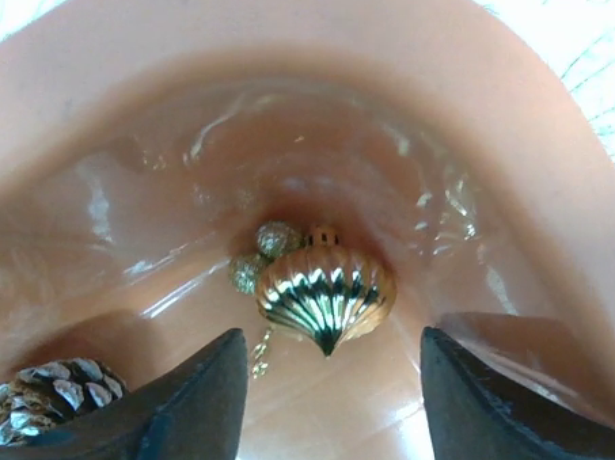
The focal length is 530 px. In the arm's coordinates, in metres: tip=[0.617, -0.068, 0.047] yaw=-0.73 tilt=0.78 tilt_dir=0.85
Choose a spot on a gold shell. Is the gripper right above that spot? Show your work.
Gold shell: at (333, 293)
Spot straight below the gripper: (330, 345)
Gap right in the image ≈ 0.001 m
Gap up in the image ≈ 0.016 m
Image right, in the arm's axes = (cos(yaw), sin(yaw)) = (cos(-0.73), sin(-0.73)) = (0.745, -0.667)
Image up, in the arm's axes = (-sin(yaw), cos(yaw)) = (0.667, 0.745)
Move = gap right * image right + gap up * image up = 0.001 * (0.745, -0.667) + 0.016 * (0.667, 0.745) = (0.011, 0.011) m
Target = tip + move = (0.617, -0.068) + (0.011, 0.011) = (0.628, -0.057) m
Length of the move = sqrt(0.011^2 + 0.011^2) = 0.016 m
Lined up (within 0.02 m)? 0.016 < 0.02, so yes
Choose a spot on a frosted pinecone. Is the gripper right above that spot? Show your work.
Frosted pinecone: at (46, 395)
Spot straight below the gripper: (330, 345)
Gap right in the image ≈ -0.078 m
Gap up in the image ≈ -0.012 m
Image right, in the arm's axes = (cos(yaw), sin(yaw)) = (cos(-0.73), sin(-0.73)) = (0.745, -0.667)
Image up, in the arm's axes = (-sin(yaw), cos(yaw)) = (0.667, 0.745)
Move = gap right * image right + gap up * image up = -0.078 * (0.745, -0.667) + (-0.012) * (0.667, 0.745) = (-0.066, 0.043) m
Target = tip + move = (0.617, -0.068) + (-0.066, 0.043) = (0.551, -0.025) m
Length of the move = sqrt((-0.066)^2 + 0.043^2) = 0.079 m
Lined up (within 0.02 m)? 0.079 >= 0.02, so no
